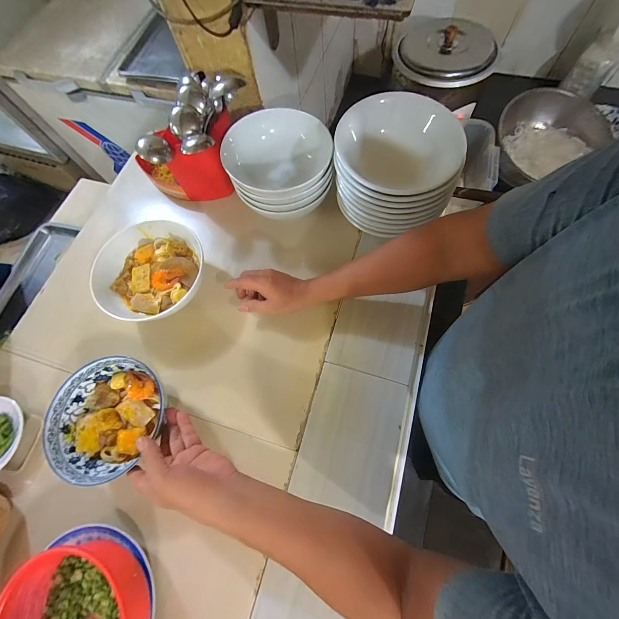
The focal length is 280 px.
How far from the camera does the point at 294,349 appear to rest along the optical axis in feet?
1.636

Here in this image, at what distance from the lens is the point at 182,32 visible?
491 mm

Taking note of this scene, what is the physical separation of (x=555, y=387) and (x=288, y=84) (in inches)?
30.00

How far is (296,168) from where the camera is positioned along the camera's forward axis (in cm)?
55.9

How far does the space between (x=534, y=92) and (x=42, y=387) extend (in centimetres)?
135.5

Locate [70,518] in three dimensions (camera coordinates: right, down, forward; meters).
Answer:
(-0.368, 0.325, 0.431)

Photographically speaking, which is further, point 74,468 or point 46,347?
point 46,347

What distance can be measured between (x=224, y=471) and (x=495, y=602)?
0.939 ft

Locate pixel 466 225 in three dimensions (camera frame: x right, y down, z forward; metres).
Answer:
(0.192, -0.101, 0.331)

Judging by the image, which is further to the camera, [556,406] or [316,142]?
[316,142]

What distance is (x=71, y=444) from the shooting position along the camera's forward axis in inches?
16.44

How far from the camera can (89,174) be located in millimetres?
1662

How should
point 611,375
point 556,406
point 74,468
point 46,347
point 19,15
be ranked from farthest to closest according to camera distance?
point 19,15 → point 46,347 → point 74,468 → point 556,406 → point 611,375

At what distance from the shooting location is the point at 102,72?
102.9cm

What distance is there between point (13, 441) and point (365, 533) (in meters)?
0.569

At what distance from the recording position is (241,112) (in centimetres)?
58.9

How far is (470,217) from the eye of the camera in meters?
0.333

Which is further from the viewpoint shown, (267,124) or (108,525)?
(267,124)

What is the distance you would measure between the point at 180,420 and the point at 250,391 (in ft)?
0.377

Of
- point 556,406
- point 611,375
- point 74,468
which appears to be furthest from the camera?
point 74,468

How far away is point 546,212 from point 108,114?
4.992ft

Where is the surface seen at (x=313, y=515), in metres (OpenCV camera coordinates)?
(0.006, 0.244, 0.323)

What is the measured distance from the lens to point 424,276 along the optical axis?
0.384 m
